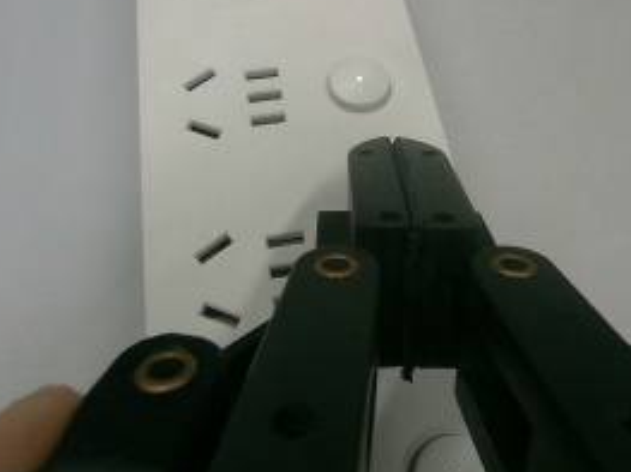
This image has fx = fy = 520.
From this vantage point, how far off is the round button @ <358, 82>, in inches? Around 4.8 inches
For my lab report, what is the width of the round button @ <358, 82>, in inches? Around 0.6 inches
